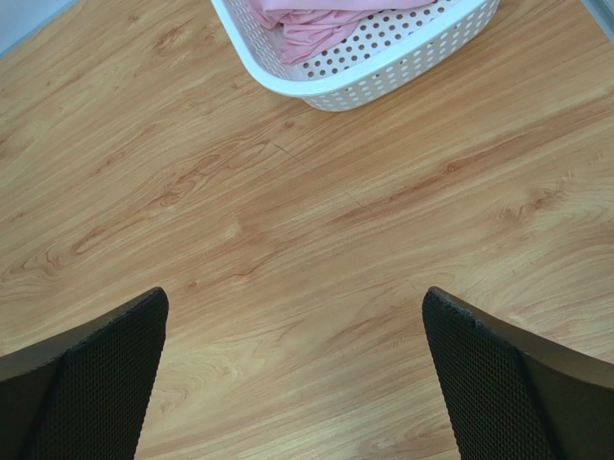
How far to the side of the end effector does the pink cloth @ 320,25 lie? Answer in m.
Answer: right: 0.020 m
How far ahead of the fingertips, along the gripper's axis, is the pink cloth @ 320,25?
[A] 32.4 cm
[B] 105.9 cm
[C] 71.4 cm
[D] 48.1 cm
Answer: A
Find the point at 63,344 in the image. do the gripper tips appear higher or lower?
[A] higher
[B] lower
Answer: A
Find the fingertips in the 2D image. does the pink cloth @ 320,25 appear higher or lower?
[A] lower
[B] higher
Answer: B
